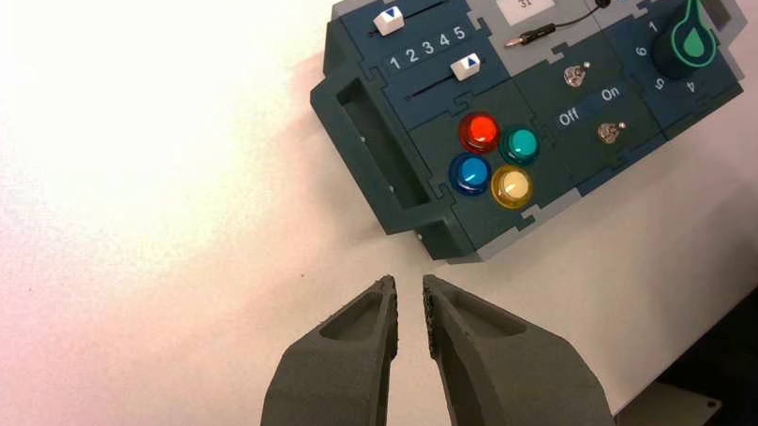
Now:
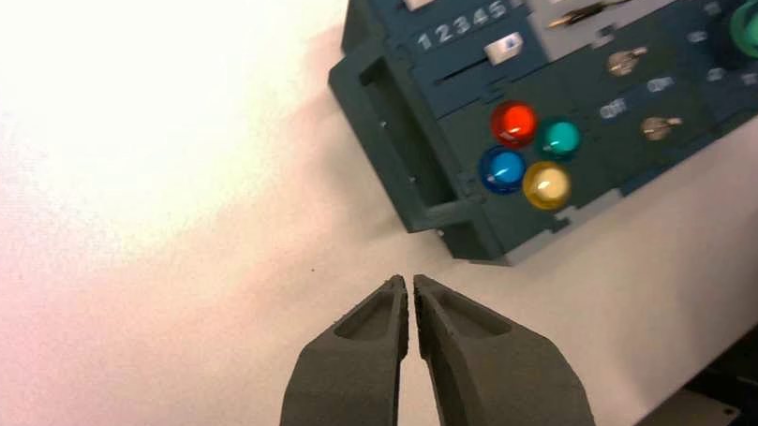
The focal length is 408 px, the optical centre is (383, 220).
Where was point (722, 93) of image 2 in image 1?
[668, 100]
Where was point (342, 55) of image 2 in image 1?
[322, 78]
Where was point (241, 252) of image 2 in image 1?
[235, 261]
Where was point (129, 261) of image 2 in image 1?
[131, 272]
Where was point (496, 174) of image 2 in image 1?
[464, 178]
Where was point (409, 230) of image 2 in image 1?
[388, 233]
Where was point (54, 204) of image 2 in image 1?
[62, 222]
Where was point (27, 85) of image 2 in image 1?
[38, 115]
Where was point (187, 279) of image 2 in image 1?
[185, 287]
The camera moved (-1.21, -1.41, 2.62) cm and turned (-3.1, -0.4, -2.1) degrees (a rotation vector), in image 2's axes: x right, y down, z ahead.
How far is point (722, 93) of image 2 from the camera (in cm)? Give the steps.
Same point in image 1: (668, 100)
Lens distortion: small
Without the rotation = (668, 100) rotated by (3.1, 0.4, 2.1) degrees = (682, 86)
Disparity in x = 682 − 722 = -40 px
Pixels from centre = 682 − 383 = 299 px
Depth = (focal length × move right − pixels from centre × move ahead) / disparity = (408 × (-1.21) − 299 × 2.62) / (-40) = (-493.68 − 783.38) / (-40) = -1277.06 / (-40) = 31.9 cm
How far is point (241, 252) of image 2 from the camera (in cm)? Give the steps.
Same point in image 1: (235, 261)
Lens distortion: small
Without the rotation = (235, 261) rotated by (3.1, 0.4, 2.1) degrees = (238, 233)
Disparity in y = 233 − 252 = -19 px
Pixels from centre = 233 − 220 = 13 px
Depth = (focal length × move down − pixels from centre × move ahead) / disparity = (408 × (-1.41) − 13 × 2.62) / (-19) = (-575.28 − 34.06) / (-19) = -609.34 / (-19) = 32.1 cm
